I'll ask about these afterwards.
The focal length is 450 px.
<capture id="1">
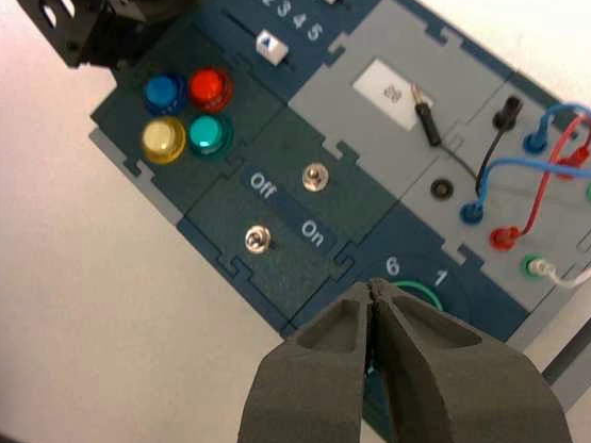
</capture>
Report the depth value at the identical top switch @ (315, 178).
Around 289mm.
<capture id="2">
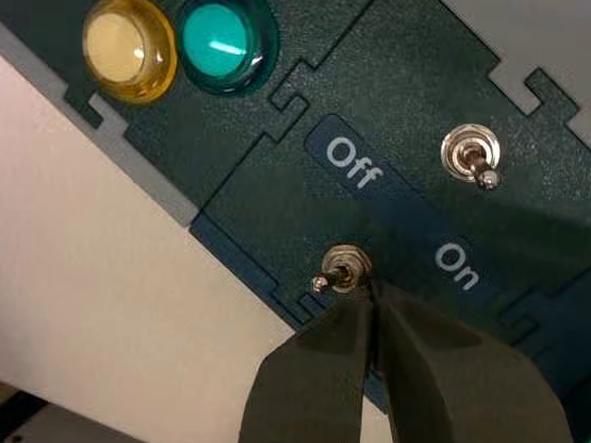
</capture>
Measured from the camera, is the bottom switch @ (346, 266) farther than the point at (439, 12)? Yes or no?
Yes.
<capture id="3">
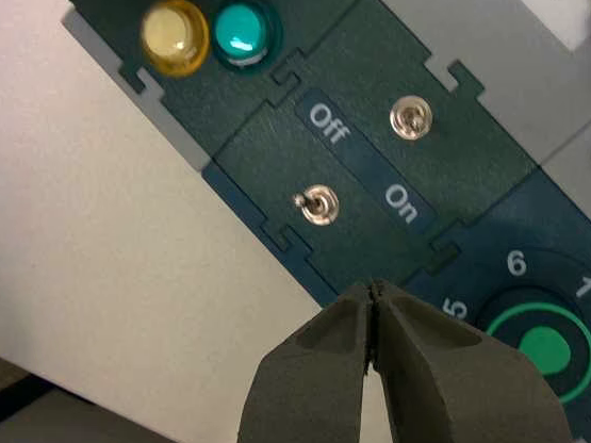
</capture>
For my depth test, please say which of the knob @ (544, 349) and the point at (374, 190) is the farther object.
The point at (374, 190).
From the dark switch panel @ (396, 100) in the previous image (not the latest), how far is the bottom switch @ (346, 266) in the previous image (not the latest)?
Around 55mm.
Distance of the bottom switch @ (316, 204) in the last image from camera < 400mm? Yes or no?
Yes.
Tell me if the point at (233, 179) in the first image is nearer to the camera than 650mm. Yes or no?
Yes.
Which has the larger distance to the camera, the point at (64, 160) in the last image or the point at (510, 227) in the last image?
The point at (64, 160) in the last image.
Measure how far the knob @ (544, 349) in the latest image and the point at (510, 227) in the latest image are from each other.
Around 49mm.
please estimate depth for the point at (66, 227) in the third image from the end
Around 440mm.
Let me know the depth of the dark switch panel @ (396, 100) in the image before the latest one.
Around 131mm.
